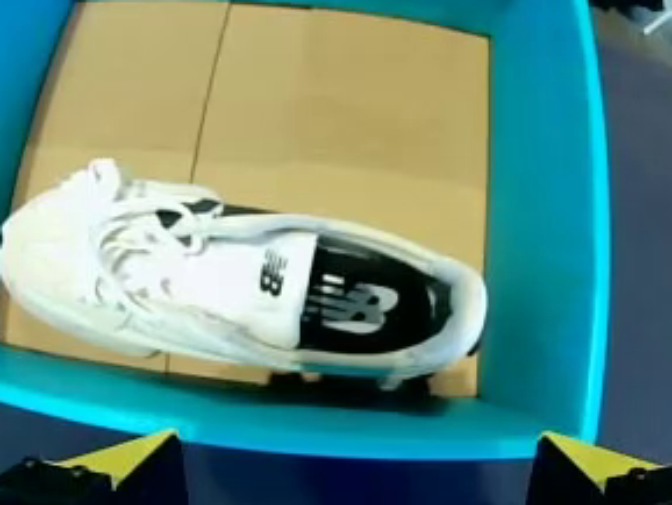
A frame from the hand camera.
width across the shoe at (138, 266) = 7.0 centimetres
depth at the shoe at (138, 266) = 22.5 centimetres
